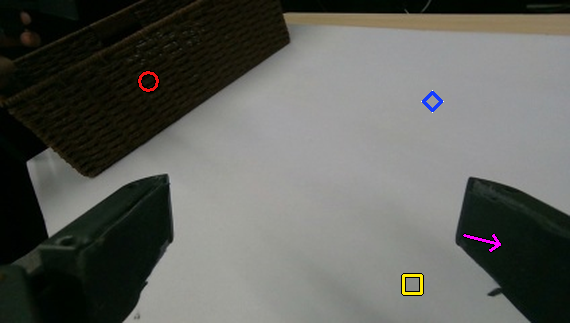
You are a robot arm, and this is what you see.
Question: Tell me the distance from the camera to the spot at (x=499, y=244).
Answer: 73 millimetres

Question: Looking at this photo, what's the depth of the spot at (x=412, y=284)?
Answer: 180 millimetres

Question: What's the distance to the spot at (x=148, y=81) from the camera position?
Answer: 379 millimetres

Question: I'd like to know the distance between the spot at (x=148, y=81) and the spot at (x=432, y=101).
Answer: 339 millimetres

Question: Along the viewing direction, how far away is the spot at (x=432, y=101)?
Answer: 290 millimetres

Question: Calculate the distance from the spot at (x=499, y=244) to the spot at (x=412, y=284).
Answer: 123 millimetres

